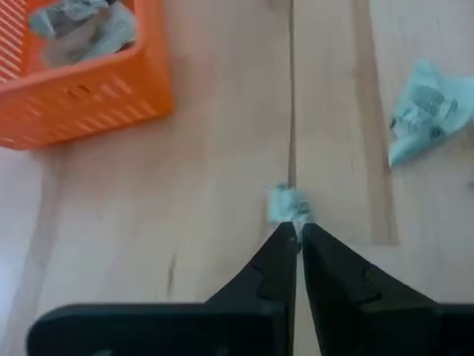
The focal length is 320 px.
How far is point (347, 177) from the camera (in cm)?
14.8
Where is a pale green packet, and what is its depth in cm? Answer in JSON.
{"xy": [439, 98], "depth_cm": 14.7}
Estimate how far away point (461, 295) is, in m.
0.124
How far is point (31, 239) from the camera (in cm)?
15.6
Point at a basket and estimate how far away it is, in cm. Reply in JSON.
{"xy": [27, 105], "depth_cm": 13.2}
